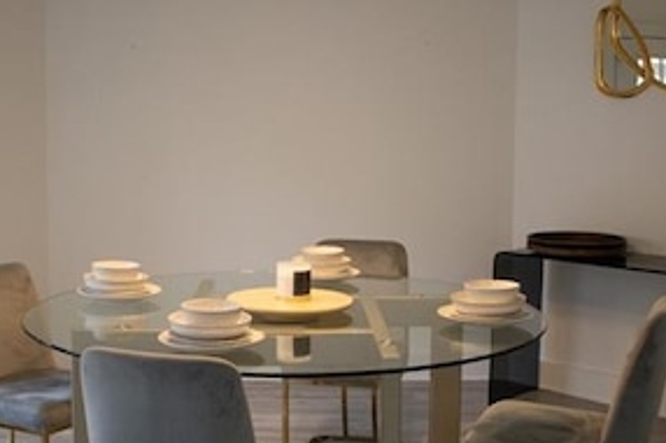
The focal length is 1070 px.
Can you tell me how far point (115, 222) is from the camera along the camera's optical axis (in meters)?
5.27

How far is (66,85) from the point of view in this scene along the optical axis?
17.0 ft

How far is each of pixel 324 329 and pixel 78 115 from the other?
2658 mm

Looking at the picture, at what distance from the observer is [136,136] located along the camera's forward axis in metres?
5.23

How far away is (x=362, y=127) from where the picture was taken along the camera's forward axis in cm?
521

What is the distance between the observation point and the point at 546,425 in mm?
3148

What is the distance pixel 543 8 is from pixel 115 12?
2.03m

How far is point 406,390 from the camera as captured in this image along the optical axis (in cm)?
518

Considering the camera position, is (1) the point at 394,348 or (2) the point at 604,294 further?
(2) the point at 604,294

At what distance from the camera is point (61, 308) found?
3.22 meters

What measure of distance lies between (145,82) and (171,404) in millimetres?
3153

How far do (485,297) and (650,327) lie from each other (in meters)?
0.51

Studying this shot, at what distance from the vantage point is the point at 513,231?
205 inches

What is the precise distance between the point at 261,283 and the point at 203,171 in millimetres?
1685

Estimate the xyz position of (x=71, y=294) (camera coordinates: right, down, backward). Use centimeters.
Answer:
(-86, 24, -347)

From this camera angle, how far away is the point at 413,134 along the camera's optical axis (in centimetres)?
520

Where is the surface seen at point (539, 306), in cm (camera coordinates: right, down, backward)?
(95, 39, -502)

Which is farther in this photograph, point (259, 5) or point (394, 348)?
point (259, 5)

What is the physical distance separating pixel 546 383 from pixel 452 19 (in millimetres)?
1790

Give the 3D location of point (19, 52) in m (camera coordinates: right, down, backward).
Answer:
(-1.50, -0.81, -5.04)

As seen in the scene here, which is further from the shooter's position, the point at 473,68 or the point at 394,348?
the point at 473,68
